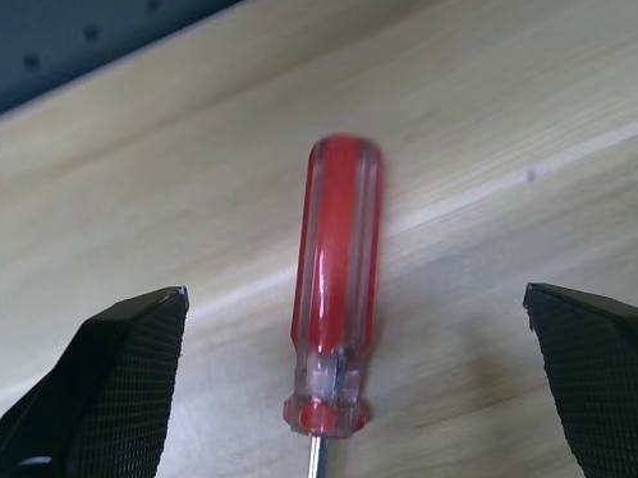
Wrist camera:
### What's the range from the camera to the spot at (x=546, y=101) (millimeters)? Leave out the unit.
158

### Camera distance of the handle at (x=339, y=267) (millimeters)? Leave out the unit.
145

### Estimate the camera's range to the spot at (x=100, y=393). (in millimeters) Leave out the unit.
63

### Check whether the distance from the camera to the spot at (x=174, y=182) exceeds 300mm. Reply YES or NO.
NO

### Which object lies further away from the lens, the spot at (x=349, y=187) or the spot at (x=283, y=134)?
spot at (x=283, y=134)

